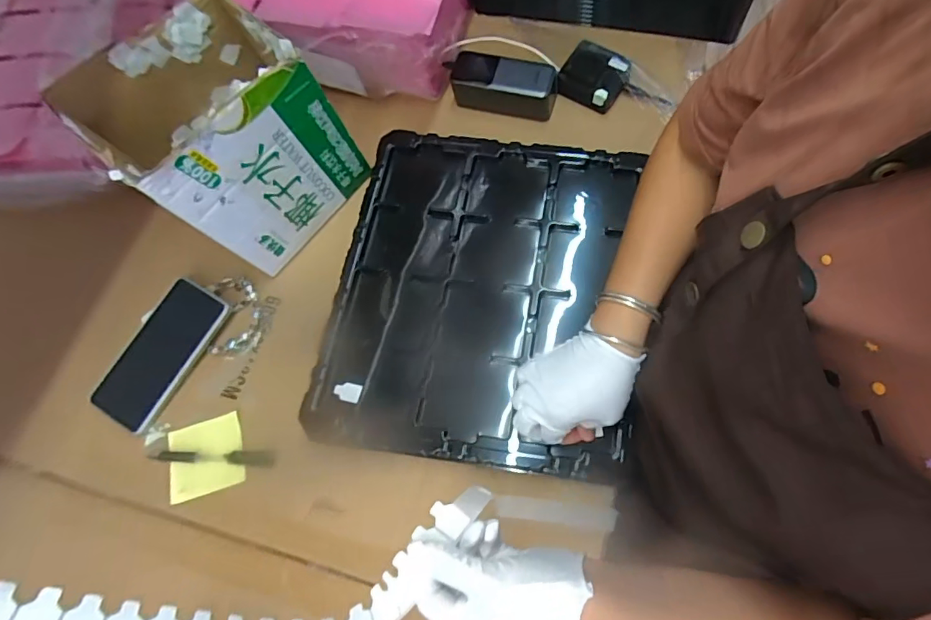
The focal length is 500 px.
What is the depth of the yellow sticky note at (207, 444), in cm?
53.1
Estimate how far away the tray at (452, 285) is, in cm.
56.1
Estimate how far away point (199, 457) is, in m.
0.524
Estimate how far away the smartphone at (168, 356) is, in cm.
55.8
